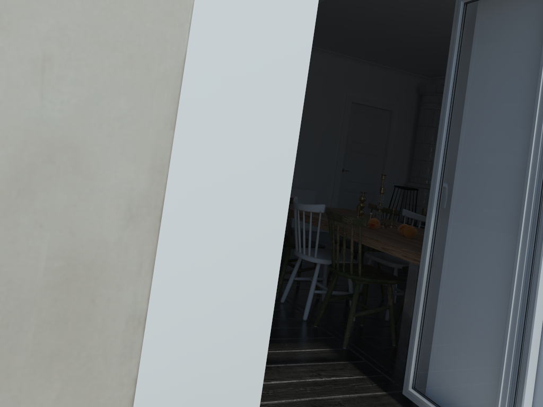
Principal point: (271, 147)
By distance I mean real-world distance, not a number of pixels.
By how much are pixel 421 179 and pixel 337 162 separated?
5.22ft

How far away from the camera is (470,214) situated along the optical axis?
50.0 ft

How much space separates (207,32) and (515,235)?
16.6 m

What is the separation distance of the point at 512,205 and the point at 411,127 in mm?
8704

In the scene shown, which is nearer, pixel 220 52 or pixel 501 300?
pixel 220 52

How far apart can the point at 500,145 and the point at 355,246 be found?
13.4m

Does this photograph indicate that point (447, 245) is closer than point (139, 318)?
No

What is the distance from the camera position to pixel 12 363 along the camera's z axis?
86 centimetres

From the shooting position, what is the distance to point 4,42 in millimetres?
840

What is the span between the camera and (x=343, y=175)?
27.5ft

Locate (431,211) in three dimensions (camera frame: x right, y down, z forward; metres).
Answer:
(0.79, 0.31, 2.29)

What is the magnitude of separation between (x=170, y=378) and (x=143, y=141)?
561 millimetres

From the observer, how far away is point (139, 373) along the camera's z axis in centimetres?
105

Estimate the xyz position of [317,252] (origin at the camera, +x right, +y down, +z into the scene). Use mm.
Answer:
(362, 817, 3642)

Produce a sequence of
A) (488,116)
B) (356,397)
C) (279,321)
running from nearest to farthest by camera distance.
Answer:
(356,397) → (279,321) → (488,116)

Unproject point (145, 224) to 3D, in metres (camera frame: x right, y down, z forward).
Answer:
(-0.26, 0.16, 0.95)

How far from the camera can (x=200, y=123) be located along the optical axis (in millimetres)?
1085

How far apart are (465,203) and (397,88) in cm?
820

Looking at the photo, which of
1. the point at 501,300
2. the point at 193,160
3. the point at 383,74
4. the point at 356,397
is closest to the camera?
the point at 193,160

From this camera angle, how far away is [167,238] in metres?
1.06

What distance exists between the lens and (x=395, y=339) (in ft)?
10.1

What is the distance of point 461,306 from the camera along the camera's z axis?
14.5m

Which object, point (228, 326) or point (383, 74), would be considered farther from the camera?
point (383, 74)
